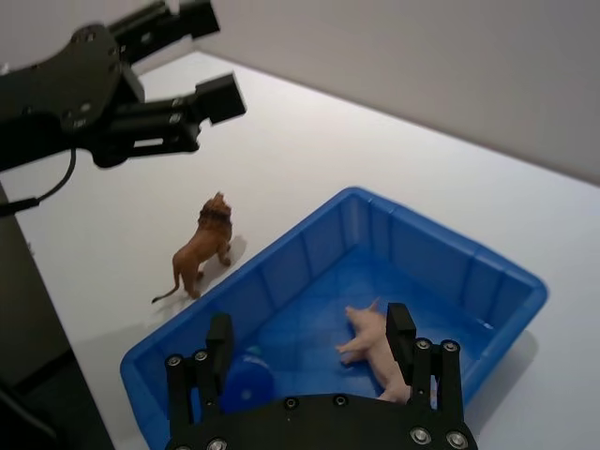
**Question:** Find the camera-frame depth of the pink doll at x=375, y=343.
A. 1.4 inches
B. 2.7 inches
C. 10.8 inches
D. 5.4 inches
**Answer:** C.

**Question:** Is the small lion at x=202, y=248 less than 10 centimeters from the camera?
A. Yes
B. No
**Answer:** B.

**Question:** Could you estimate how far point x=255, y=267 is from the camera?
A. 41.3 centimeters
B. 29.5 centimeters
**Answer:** B.

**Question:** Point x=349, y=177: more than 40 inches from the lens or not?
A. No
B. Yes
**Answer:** A.

